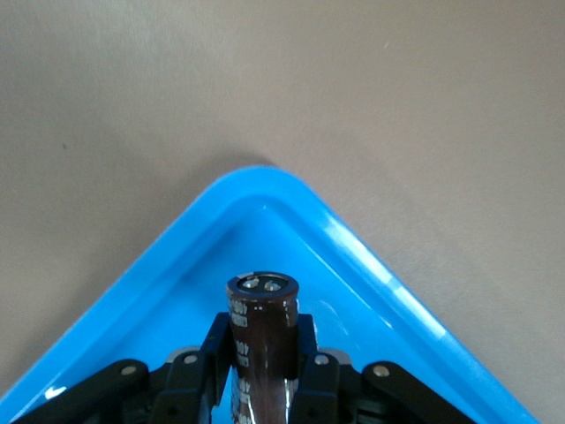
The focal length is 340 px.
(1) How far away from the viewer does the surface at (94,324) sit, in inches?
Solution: Around 6.9 inches.
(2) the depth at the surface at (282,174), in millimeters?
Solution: Its depth is about 171 millimeters.
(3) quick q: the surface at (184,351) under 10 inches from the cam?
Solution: Yes.
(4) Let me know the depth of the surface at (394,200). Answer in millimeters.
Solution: Estimated at 208 millimeters.
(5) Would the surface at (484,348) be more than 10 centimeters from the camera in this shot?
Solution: Yes.
